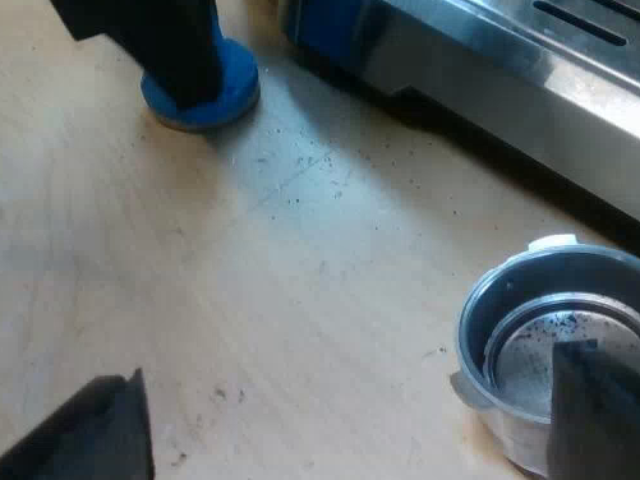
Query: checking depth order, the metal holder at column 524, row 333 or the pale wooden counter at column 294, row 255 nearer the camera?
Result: The metal holder
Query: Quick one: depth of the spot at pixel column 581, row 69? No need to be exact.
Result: 245 mm
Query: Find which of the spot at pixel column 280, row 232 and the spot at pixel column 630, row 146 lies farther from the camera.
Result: The spot at pixel column 280, row 232
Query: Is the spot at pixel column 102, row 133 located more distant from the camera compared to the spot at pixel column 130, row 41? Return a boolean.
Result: True
